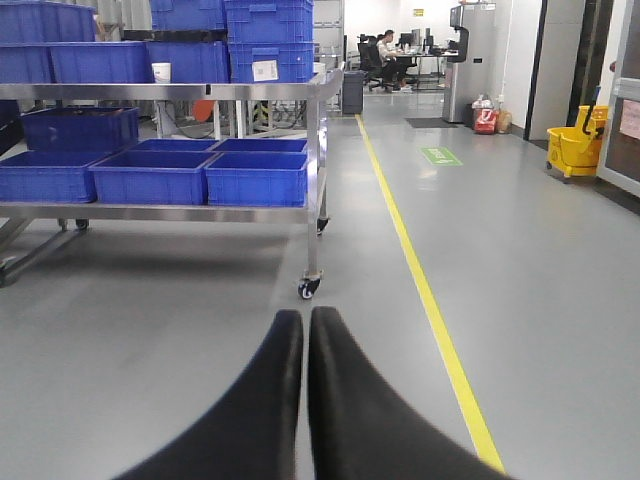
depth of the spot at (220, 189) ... 201 cm.
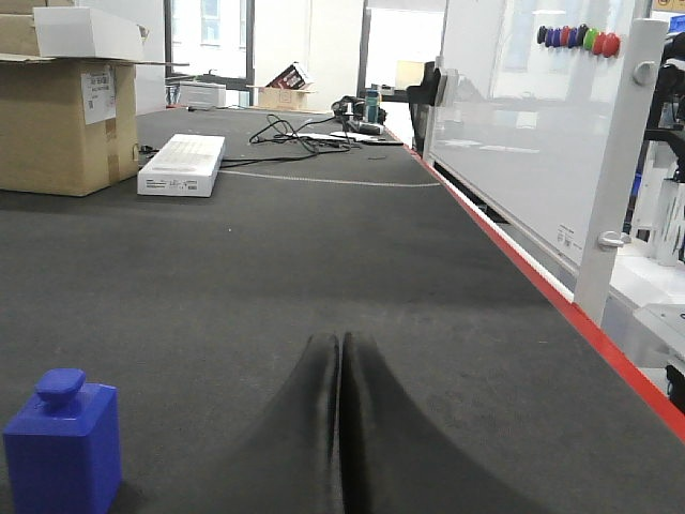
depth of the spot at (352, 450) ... 9 cm.
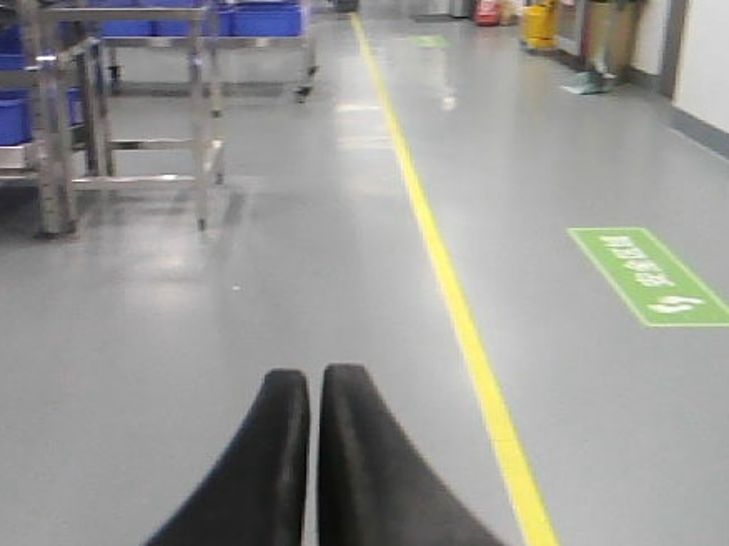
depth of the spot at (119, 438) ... 174 cm.
